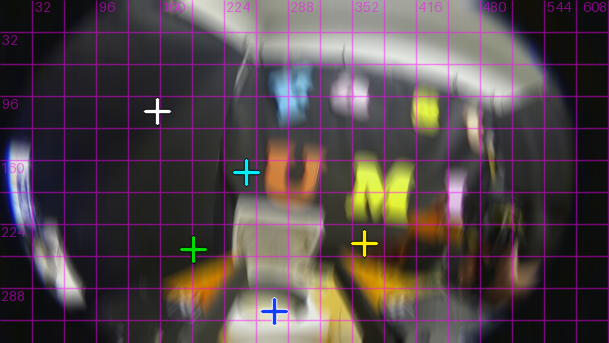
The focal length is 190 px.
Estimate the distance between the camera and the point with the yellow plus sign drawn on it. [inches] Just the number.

32.8

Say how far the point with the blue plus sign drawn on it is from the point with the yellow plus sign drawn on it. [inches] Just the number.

23.5

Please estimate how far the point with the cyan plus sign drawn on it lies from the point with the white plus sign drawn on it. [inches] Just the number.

22.0

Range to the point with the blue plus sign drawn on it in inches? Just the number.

14.4

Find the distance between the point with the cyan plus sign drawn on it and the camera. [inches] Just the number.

37.0

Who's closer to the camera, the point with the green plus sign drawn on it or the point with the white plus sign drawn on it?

point with the white plus sign drawn on it

